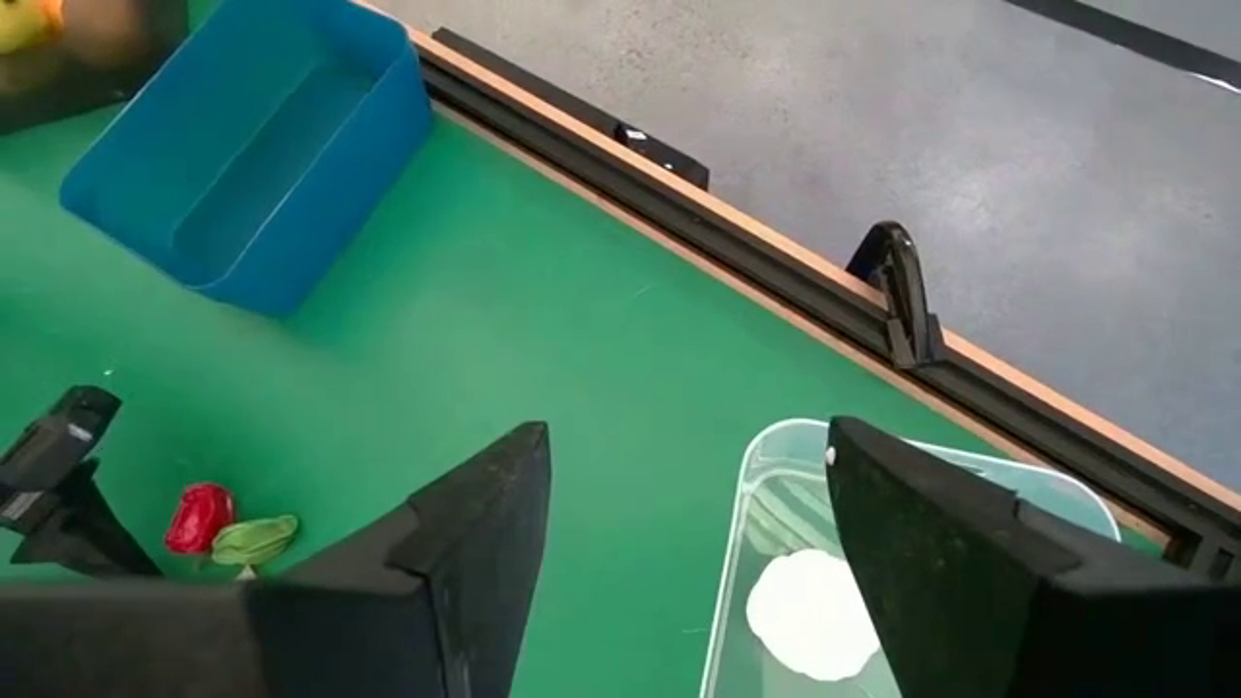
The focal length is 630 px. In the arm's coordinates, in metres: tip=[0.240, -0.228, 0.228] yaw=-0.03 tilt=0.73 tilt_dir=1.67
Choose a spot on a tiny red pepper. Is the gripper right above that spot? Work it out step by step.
Tiny red pepper: pixel (204, 514)
Spot straight below the gripper: (690, 541)
Error right in the image ≈ -0.248 m
Error up in the image ≈ 0.011 m
Image right, in the arm's axes = (cos(yaw), sin(yaw)) = (cos(-0.03), sin(-0.03)) = (1.000, -0.030)
Image up, in the arm's axes = (-sin(yaw), cos(yaw)) = (0.030, 1.000)
Move = error right * image right + error up * image up = -0.248 * (1.000, -0.030) + 0.011 * (0.030, 1.000) = (-0.248, 0.018) m
Target = tip + move = (0.240, -0.228) + (-0.248, 0.018) = (-0.008, -0.210) m
Length of the move = sqrt((-0.248)^2 + 0.018^2) = 0.249 m
Lined up (within 0.02 m)? 0.249 >= 0.02, so no
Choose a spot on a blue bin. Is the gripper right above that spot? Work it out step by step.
Blue bin: pixel (239, 171)
Spot straight below the gripper: (690, 541)
Error right in the image ≈ -0.286 m
Error up in the image ≈ 0.230 m
Image right, in the arm's axes = (cos(yaw), sin(yaw)) = (cos(-0.03), sin(-0.03)) = (1.000, -0.030)
Image up, in the arm's axes = (-sin(yaw), cos(yaw)) = (0.030, 1.000)
Move = error right * image right + error up * image up = -0.286 * (1.000, -0.030) + 0.230 * (0.030, 1.000) = (-0.279, 0.239) m
Target = tip + move = (0.240, -0.228) + (-0.279, 0.239) = (-0.039, 0.011) m
Length of the move = sqrt((-0.279)^2 + 0.239^2) = 0.367 m
Lined up (within 0.02 m)? 0.367 >= 0.02, so no
